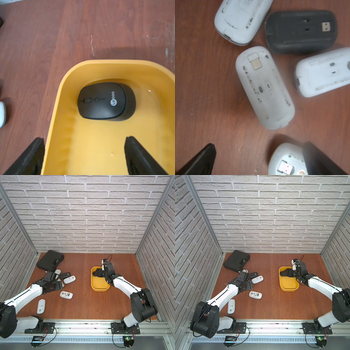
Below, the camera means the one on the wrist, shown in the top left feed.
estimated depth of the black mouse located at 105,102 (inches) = 7.6
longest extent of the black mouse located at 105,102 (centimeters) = 9.6
